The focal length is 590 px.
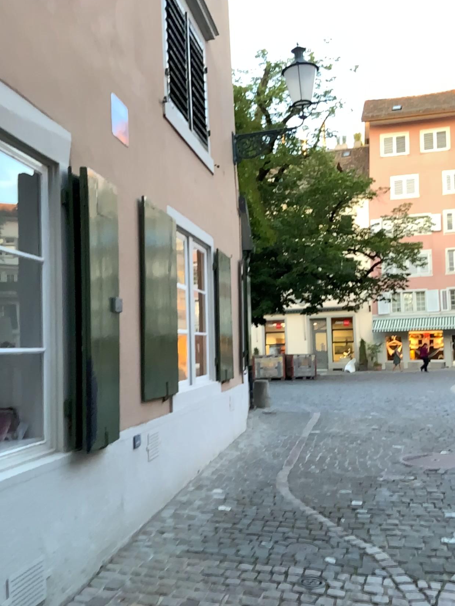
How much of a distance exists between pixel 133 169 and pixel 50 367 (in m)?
1.70

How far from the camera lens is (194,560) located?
11.0ft

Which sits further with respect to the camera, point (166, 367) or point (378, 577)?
point (166, 367)

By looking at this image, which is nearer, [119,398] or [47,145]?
[47,145]

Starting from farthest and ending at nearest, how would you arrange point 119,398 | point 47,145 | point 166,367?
point 166,367
point 119,398
point 47,145

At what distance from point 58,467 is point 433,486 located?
3195 mm

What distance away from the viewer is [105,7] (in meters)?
3.82

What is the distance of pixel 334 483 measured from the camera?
490 cm

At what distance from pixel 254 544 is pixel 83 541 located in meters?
1.07

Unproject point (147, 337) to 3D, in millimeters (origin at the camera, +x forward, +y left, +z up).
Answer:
(4168, 570, -246)

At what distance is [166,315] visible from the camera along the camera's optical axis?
15.1ft

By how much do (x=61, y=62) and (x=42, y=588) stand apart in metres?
2.64

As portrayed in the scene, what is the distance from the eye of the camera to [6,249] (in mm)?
3154

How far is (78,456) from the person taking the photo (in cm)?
307

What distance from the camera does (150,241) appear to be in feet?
14.2

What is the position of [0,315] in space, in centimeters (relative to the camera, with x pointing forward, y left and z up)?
(317, 121, -7)

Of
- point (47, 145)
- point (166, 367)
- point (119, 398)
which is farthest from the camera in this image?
point (166, 367)

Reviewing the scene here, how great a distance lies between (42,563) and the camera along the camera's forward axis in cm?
267

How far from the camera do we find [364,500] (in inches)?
175

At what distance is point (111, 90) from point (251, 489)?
317 centimetres

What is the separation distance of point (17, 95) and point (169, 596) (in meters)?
2.52

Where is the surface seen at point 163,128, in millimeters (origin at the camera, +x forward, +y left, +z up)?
(5014, 542, 1482)
